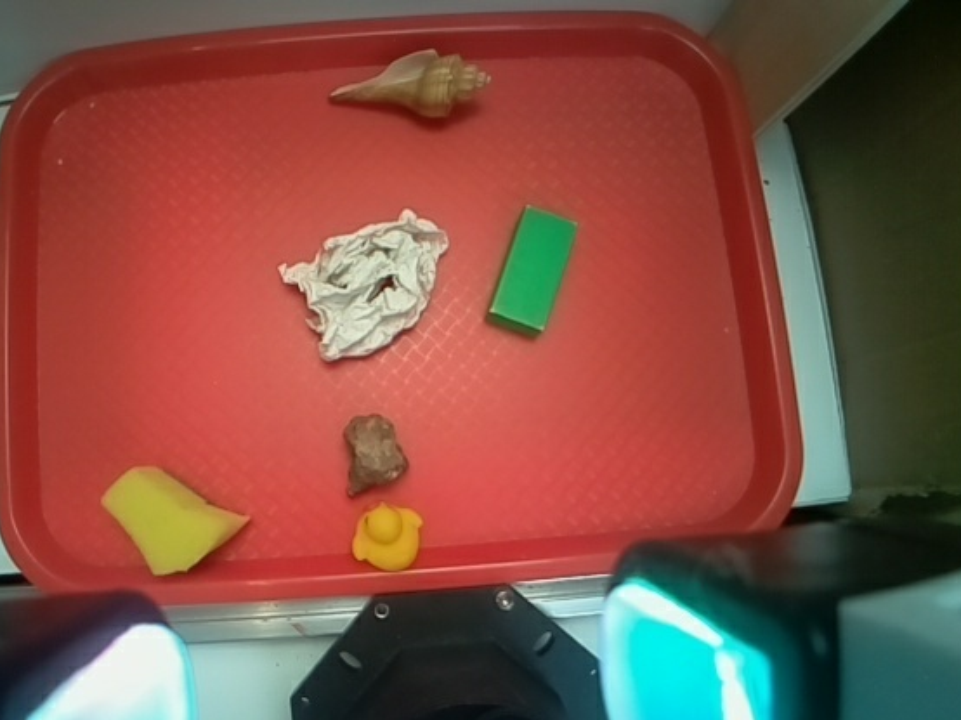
1. will need to grip the green block @ 533,269, how wide is it
Measure in centimeters.
3.3 centimetres
2. Please check if the crumpled paper ball @ 368,280's width goes beyond 12 centimetres. Yes or no?
no
3. If you measured the green block @ 533,269 with a tape, what would you get along its longest side? Measure in centimeters.
7.4 centimetres
4. distance camera the green block @ 533,269
Measure in centimeters.
32.9 centimetres
5. please estimate depth for the red tray @ 708,313
Measure in centimeters.
33.8 centimetres
